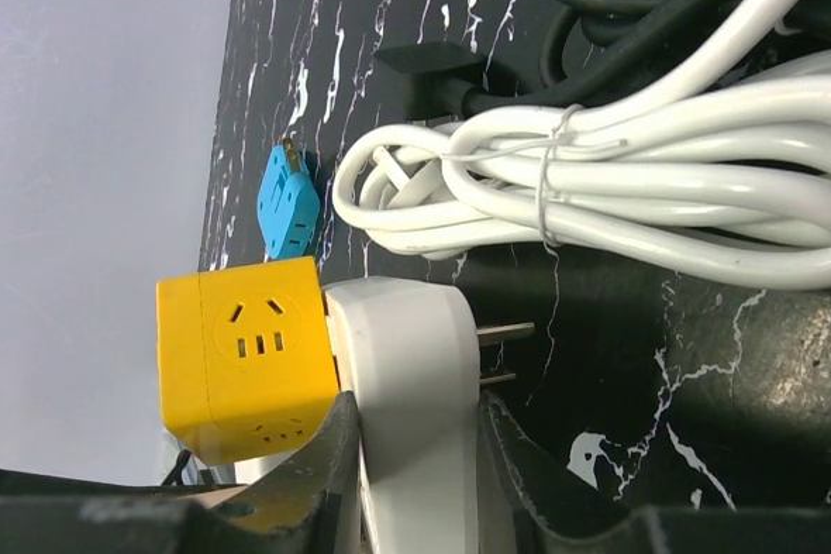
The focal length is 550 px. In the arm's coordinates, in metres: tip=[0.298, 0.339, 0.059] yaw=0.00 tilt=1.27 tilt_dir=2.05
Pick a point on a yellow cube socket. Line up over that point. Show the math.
Yellow cube socket: pixel (248, 378)
Going straight down, the gripper lands at: (549, 405)
Error right in the image ~ -0.058 m
Error up in the image ~ 0.009 m
Image right, in the arm's axes = (cos(yaw), sin(yaw)) = (cos(0.00), sin(0.00)) = (1.000, 0.000)
Image up, in the arm's axes = (-sin(yaw), cos(yaw)) = (0.000, 1.000)
Move = error right * image right + error up * image up = -0.058 * (1.000, 0.000) + 0.009 * (0.000, 1.000) = (-0.058, 0.009) m
New position = tip + move = (0.298, 0.339) + (-0.058, 0.009) = (0.240, 0.348) m
Distance to move = sqrt((-0.058)**2 + 0.009**2) = 0.059 m
Lined up before moving (within 0.02 m)? 0.059 >= 0.02, so no
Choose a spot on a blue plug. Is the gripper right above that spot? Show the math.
Blue plug: pixel (289, 205)
Going straight down, the gripper lands at: (549, 405)
Error right in the image ~ -0.184 m
Error up in the image ~ 0.121 m
Image right, in the arm's axes = (cos(yaw), sin(yaw)) = (cos(0.00), sin(0.00)) = (1.000, 0.000)
Image up, in the arm's axes = (-sin(yaw), cos(yaw)) = (0.000, 1.000)
Move = error right * image right + error up * image up = -0.184 * (1.000, 0.000) + 0.121 * (0.000, 1.000) = (-0.184, 0.121) m
New position = tip + move = (0.298, 0.339) + (-0.184, 0.121) = (0.114, 0.460) m
Distance to move = sqrt((-0.184)**2 + 0.121**2) = 0.220 m
Lined up (within 0.02 m)? 0.220 >= 0.02, so no
